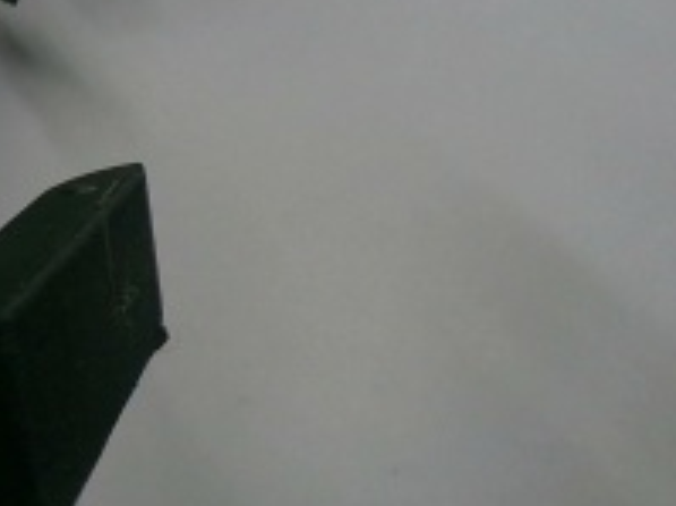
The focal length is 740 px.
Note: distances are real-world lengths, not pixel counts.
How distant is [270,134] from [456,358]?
0.349ft

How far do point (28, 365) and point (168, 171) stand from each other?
19.2 centimetres

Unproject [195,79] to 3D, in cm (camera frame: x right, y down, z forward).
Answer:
(-5.3, -6.5, 27.9)

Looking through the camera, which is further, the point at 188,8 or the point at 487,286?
the point at 188,8

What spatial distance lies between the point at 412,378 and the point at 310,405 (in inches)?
1.11

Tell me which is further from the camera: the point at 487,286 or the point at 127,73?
the point at 127,73

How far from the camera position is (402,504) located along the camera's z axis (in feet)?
0.584

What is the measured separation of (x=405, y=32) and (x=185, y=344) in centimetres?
13.1

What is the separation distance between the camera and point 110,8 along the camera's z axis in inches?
12.57

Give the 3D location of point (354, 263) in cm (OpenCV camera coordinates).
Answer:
(0.5, 0.3, 21.6)

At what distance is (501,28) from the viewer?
0.802 feet

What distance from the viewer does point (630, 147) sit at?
207 mm

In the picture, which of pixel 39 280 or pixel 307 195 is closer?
pixel 39 280

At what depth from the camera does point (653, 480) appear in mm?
163

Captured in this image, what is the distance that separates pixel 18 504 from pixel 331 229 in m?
0.156

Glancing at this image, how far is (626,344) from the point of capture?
0.587 ft

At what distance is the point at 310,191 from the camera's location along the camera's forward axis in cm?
23.5

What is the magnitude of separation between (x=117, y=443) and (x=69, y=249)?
145 mm

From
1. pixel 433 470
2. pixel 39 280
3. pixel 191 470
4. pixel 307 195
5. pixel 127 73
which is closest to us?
pixel 39 280

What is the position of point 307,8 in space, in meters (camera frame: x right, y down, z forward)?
(-0.011, -0.094, 0.280)

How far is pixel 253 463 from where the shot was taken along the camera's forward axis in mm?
195

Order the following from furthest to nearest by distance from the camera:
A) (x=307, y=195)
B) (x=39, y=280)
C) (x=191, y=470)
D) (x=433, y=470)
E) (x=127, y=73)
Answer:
(x=127, y=73)
(x=307, y=195)
(x=191, y=470)
(x=433, y=470)
(x=39, y=280)

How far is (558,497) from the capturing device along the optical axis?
0.549 feet
